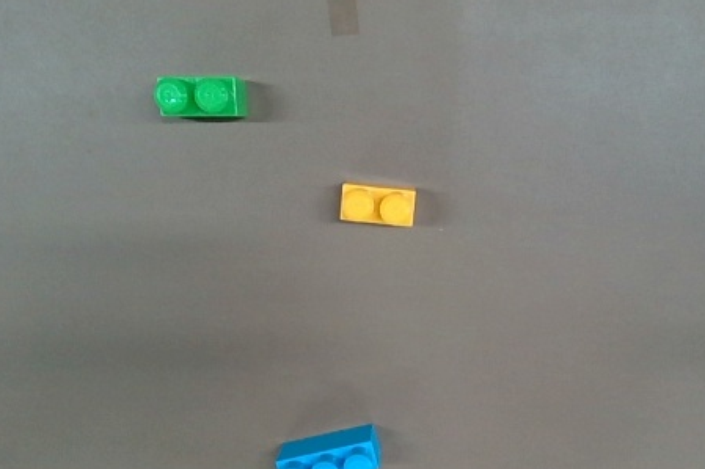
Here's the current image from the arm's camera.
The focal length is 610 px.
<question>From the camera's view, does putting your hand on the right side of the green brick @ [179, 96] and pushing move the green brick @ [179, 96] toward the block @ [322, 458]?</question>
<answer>No.</answer>
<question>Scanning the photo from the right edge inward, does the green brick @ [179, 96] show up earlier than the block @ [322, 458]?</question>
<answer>No.</answer>
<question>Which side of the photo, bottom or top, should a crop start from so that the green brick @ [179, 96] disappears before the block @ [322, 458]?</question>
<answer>Top.</answer>
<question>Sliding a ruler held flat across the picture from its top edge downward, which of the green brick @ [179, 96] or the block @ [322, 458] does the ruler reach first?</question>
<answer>The green brick.</answer>
